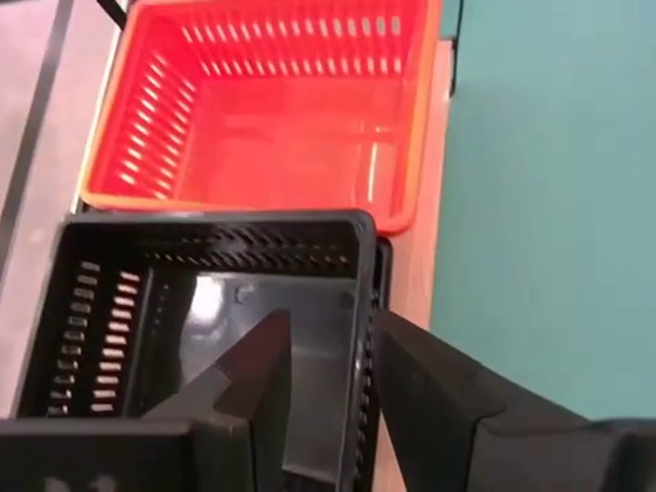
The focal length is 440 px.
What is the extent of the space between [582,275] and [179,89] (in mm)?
245

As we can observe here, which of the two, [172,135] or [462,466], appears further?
[172,135]

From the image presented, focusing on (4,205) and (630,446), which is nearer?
(630,446)

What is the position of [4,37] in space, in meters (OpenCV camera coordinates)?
(-1.281, -0.828, 1.645)

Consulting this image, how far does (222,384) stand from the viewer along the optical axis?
0.065 metres

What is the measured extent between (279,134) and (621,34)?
213 millimetres

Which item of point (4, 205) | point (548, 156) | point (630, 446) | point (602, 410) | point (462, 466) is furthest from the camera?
point (4, 205)

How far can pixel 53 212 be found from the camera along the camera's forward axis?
1.383 metres

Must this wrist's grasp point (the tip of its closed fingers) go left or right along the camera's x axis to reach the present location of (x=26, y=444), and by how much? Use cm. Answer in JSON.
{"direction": "left", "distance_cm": 2.5}

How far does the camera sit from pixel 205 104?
0.862 ft

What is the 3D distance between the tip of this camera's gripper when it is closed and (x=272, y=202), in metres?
0.147

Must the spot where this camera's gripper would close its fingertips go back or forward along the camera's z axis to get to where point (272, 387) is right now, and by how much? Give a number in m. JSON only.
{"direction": "back", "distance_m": 0.042}

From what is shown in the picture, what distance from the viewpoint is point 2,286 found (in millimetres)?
1355

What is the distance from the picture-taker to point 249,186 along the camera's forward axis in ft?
0.825

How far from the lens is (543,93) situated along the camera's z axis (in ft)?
0.912

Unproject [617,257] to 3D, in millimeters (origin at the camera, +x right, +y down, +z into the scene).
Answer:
(153, 6, 247)

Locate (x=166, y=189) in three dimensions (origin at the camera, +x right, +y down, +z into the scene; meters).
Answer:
(-0.091, -0.032, 0.242)

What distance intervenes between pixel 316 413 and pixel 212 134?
167 millimetres

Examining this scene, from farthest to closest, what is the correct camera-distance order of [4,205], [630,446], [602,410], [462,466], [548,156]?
[4,205] > [548,156] > [602,410] > [462,466] > [630,446]

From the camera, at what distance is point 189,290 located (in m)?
0.236

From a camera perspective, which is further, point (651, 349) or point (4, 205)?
point (4, 205)

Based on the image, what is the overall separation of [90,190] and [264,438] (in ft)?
0.573

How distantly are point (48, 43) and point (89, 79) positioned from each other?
294 millimetres

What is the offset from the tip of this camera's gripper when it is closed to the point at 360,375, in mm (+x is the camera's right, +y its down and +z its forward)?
(10, 24, 44)

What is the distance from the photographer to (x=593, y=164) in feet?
0.858

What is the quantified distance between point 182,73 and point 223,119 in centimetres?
3.4

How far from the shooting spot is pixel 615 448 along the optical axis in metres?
0.038
